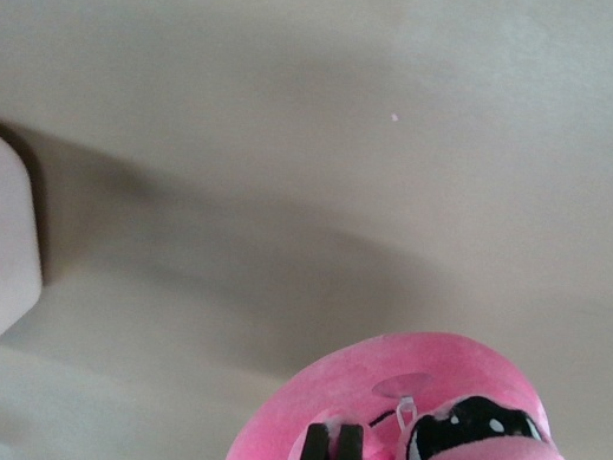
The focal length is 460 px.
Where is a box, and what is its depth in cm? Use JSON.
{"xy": [8, 233], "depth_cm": 38.7}
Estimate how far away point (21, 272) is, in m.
0.42
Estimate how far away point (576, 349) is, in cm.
44.9
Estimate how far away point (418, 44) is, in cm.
34.7
